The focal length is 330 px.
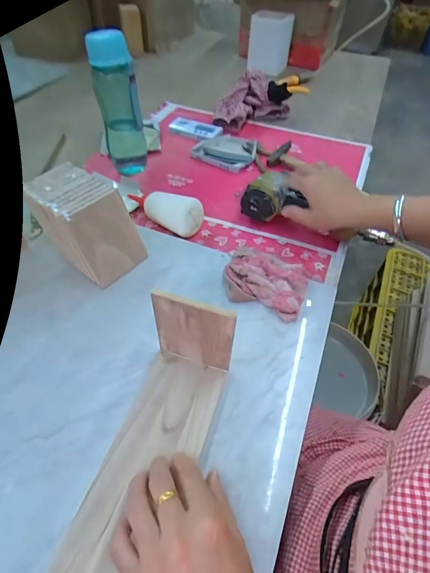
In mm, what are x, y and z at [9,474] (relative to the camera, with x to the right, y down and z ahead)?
(-199, 182, 319)

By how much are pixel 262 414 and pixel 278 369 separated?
5.9 cm

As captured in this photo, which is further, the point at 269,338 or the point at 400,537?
the point at 269,338

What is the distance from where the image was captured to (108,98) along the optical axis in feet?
1.994

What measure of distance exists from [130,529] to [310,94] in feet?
3.662

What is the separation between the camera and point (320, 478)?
0.355 metres

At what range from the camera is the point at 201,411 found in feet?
1.180

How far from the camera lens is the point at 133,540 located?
246 millimetres

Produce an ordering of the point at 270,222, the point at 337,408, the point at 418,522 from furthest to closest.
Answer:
the point at 337,408 → the point at 270,222 → the point at 418,522

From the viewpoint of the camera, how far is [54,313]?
1.468 feet

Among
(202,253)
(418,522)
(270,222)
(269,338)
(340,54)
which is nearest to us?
(418,522)

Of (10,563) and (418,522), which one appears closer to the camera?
(418,522)

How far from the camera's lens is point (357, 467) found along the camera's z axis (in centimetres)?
35.1

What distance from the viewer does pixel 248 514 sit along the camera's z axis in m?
0.309

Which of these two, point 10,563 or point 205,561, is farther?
point 10,563

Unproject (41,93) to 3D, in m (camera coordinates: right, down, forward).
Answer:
(-0.550, -0.612, 1.044)

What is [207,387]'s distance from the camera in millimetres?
375

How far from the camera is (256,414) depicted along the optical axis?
36.5 cm

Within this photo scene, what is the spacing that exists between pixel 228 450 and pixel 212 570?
11.7 centimetres

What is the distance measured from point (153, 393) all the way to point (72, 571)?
15.9 centimetres

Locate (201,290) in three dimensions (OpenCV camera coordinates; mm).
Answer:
(-20, 6, 477)

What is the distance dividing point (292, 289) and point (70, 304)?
12.16 inches

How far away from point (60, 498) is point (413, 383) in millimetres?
601
